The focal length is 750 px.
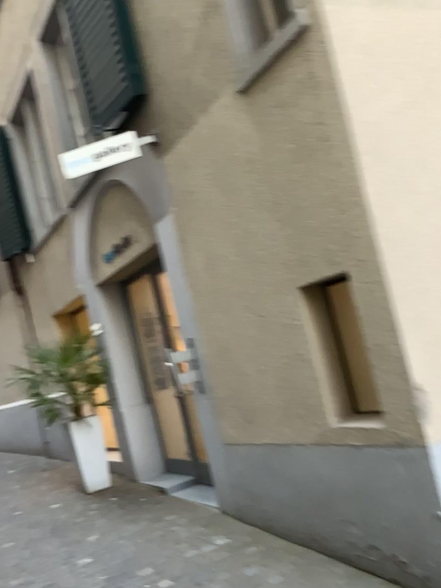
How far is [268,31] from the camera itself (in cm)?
404

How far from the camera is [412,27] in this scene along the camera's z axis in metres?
3.60

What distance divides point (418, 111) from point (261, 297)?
136 cm

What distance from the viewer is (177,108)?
16.2 ft

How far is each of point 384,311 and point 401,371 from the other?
27cm

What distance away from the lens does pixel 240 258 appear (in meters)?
4.49

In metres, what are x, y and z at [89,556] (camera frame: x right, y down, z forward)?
(-0.87, 1.74, 4.93)

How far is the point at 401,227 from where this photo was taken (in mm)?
3353

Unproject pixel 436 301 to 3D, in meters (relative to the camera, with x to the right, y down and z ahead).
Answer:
(0.96, 0.03, 3.36)

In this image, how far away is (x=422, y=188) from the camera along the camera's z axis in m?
3.45

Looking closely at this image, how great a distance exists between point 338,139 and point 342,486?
5.81 feet

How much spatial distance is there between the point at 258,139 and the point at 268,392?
4.77 ft

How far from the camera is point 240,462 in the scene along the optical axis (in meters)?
4.93

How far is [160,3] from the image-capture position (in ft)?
16.1

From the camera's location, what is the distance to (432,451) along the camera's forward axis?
321 centimetres

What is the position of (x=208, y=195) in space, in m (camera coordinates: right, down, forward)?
(-0.07, -0.61, 4.74)
